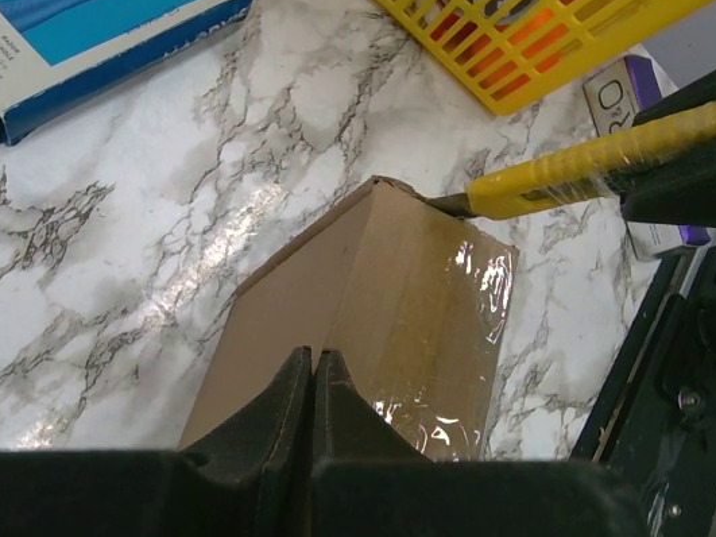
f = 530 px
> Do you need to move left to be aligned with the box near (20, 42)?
yep
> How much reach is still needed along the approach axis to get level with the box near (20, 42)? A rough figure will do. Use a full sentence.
The forward distance from the fingertips along the approach axis to the box near (20, 42) is 21 cm.
